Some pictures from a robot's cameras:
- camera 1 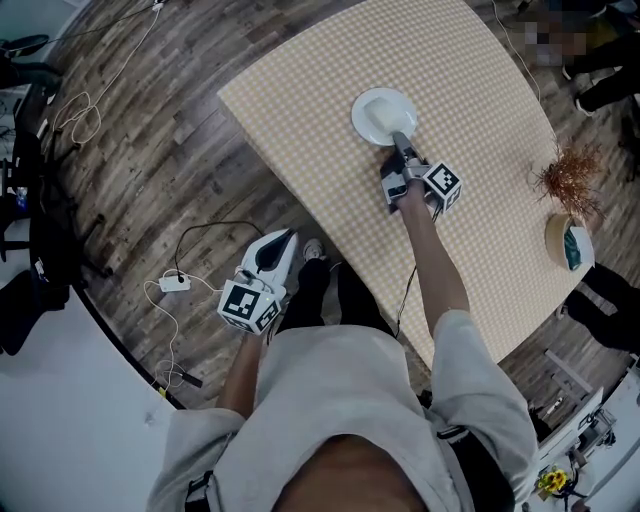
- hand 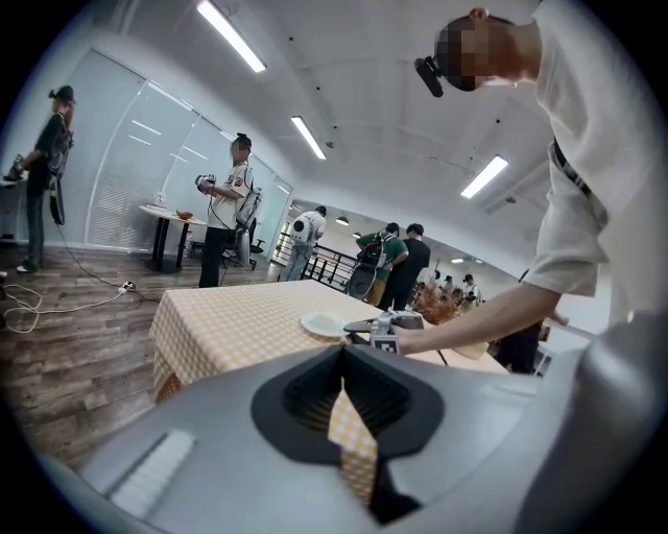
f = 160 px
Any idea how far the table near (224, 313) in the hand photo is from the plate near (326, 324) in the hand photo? Best guess: 0.29 meters.
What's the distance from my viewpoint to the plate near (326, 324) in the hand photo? About 0.48 meters.
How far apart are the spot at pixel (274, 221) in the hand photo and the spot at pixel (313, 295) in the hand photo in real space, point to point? I'd say 4.05 meters.
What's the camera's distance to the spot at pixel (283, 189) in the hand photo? About 3.97 meters from the camera.
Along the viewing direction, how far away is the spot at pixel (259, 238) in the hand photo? The spot at pixel (259, 238) in the hand photo sits about 3.88 meters away.
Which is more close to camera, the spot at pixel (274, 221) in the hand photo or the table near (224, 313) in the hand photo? The table near (224, 313) in the hand photo is in front.
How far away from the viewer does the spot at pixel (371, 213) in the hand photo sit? About 3.93 meters.
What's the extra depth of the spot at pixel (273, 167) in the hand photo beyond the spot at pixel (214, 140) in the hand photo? 1.44 meters farther.
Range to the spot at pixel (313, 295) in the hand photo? Close to 0.72 meters.
